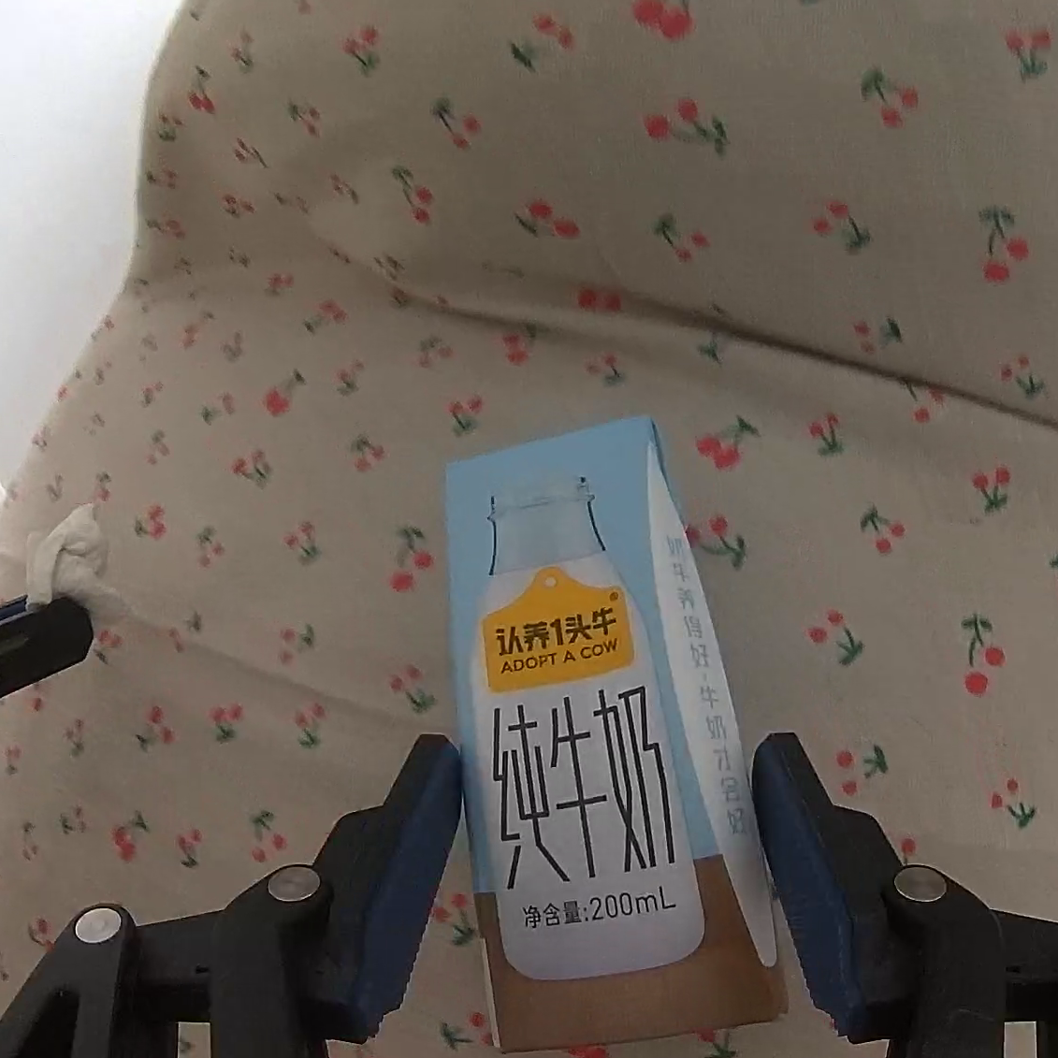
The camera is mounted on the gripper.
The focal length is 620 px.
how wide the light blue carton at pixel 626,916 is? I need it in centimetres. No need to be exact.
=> 5 centimetres
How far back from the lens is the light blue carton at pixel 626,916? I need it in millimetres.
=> 90 millimetres
